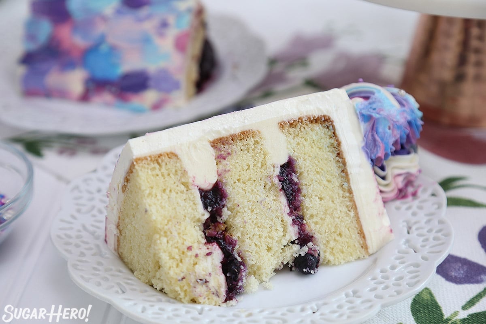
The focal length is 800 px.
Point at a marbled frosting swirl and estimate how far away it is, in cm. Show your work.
Position in the image: (389, 135)
Edge pixels: (376, 85), (405, 197)
Size in the image = √((405 − 376)² + (197 − 85)²) = 116 px
Real size ≈ 4.8 cm
Depth = focal length × real size / size in the image = 800 × 4.8 / 116 = 33.1 cm
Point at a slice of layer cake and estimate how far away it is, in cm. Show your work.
Position in the image: (245, 198)
Edge pixels: (105, 231), (371, 169)
Size in the image = √((371 − 105)² + (231 − 169)²) = 273 px
Real size ≈ 10.2 cm
Depth = focal length × real size / size in the image = 800 × 10.2 / 273 = 29.9 cm
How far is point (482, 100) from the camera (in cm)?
40.3
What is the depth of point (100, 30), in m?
0.440
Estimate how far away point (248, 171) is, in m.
0.300
